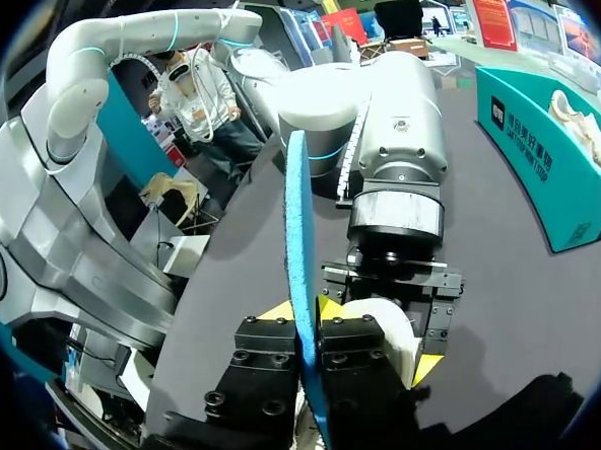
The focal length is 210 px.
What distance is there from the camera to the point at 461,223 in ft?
0.762

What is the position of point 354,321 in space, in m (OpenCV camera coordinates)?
(0.023, 0.043, 0.085)

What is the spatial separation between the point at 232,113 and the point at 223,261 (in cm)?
124.7

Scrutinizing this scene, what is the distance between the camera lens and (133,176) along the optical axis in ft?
5.169

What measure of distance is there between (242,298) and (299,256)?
0.259 m

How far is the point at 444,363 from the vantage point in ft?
0.481

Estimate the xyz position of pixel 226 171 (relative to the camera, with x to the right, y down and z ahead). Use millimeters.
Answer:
(-541, -387, 1480)

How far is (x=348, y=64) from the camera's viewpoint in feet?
0.715

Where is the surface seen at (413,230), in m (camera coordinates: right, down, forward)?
(0.063, 0.003, 0.108)

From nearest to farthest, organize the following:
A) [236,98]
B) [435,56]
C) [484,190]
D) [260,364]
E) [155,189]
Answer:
[260,364] → [484,190] → [236,98] → [155,189] → [435,56]

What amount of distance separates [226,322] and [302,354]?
0.823 feet

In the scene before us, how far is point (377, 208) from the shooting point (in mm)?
121

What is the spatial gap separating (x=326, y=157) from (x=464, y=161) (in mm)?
256

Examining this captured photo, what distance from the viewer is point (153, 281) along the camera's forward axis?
2.005 feet

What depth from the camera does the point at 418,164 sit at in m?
0.168

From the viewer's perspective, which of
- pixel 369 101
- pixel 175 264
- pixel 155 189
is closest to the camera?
pixel 369 101

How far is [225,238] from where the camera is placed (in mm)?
422

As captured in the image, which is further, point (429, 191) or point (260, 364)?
point (429, 191)

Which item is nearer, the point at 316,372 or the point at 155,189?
the point at 316,372

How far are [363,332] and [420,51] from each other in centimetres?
566.4

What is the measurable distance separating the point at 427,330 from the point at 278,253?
0.806 feet

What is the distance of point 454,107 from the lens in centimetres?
40.3

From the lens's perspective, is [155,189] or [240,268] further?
[155,189]
